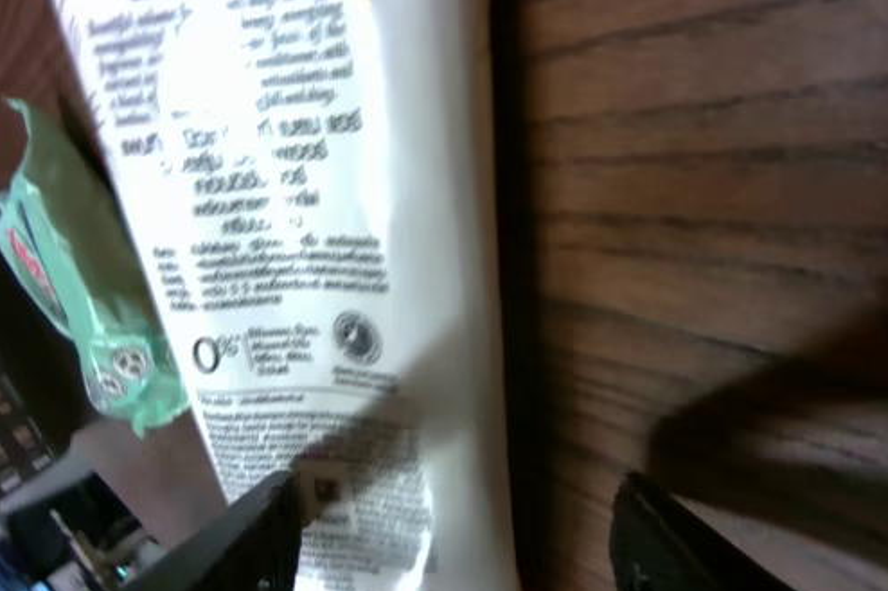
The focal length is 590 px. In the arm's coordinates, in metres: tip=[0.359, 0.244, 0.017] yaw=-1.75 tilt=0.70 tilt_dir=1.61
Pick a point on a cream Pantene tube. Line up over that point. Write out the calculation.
Cream Pantene tube: at (288, 83)
Spot straight below the gripper: (454, 500)
Offset right in the picture ≈ -0.028 m
Offset up in the picture ≈ 0.062 m
Picture right, in the arm's axes = (cos(yaw), sin(yaw)) = (cos(-1.75), sin(-1.75)) = (-0.178, -0.984)
Picture up, in the arm's axes = (-sin(yaw), cos(yaw)) = (0.984, -0.178)
Move = offset right * picture right + offset up * picture up = -0.028 * (-0.178, -0.984) + 0.062 * (0.984, -0.178) = (0.066, 0.017) m
New position = tip + move = (0.359, 0.244) + (0.066, 0.017) = (0.425, 0.261) m
Distance to move = sqrt(0.066^2 + 0.017^2) = 0.068 m
Lined up before the move (within 0.02 m)? 0.068 >= 0.02, so no
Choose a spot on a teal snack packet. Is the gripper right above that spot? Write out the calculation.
Teal snack packet: at (60, 236)
Spot straight below the gripper: (454, 500)
Offset right in the picture ≈ -0.183 m
Offset up in the picture ≈ -0.015 m (measured parallel to the ground, though from here the point appears above the landing spot)
Picture right, in the arm's axes = (cos(yaw), sin(yaw)) = (cos(-1.75), sin(-1.75)) = (-0.178, -0.984)
Picture up, in the arm's axes = (-sin(yaw), cos(yaw)) = (0.984, -0.178)
Move = offset right * picture right + offset up * picture up = -0.183 * (-0.178, -0.984) + (-0.015) * (0.984, -0.178) = (0.018, 0.183) m
New position = tip + move = (0.359, 0.244) + (0.018, 0.183) = (0.377, 0.427) m
Distance to move = sqrt(0.018^2 + 0.183^2) = 0.184 m
Lined up (within 0.02 m)? 0.184 >= 0.02, so no
